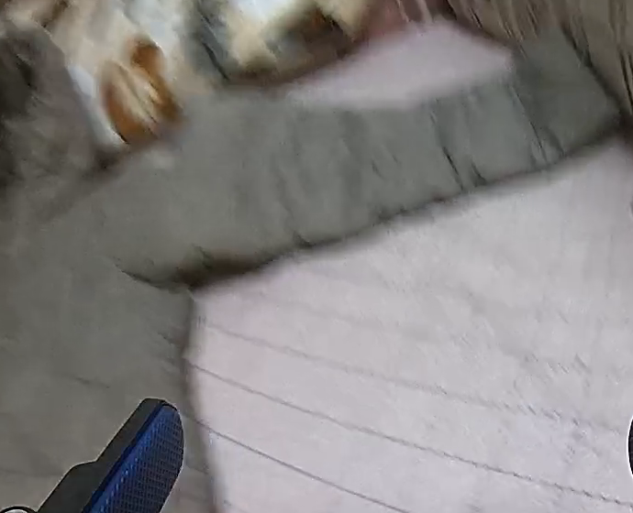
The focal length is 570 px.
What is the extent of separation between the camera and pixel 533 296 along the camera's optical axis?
12.72 inches

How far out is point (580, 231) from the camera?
0.345 meters

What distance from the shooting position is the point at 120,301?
0.420m

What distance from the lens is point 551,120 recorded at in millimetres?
392

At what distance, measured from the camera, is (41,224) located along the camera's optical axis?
1.970 feet

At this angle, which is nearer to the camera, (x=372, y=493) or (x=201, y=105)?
(x=372, y=493)

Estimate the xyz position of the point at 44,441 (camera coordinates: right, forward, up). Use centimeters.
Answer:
(-19.6, 35.2, -12.8)

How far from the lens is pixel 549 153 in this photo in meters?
0.385

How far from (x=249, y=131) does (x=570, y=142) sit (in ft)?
0.836

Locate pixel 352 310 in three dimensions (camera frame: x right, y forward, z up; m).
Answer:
(0.024, 0.377, -0.036)

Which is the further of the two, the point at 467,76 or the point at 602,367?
the point at 467,76

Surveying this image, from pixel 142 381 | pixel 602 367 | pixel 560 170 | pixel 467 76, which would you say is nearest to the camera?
pixel 602 367

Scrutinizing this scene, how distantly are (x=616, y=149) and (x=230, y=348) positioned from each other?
1.071ft

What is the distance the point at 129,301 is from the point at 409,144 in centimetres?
25.3

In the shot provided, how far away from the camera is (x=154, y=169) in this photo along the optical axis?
0.516 metres

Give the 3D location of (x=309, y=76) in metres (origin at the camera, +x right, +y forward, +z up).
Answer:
(-0.012, 0.674, 0.221)

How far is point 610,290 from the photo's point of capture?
30.1 cm

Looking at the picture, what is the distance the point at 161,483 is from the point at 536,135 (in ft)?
1.252

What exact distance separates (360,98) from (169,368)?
376mm

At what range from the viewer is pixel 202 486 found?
0.940 ft

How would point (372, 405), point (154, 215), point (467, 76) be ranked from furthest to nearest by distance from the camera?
point (467, 76) → point (154, 215) → point (372, 405)

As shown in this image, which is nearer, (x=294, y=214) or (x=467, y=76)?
(x=294, y=214)

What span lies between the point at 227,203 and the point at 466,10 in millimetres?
407
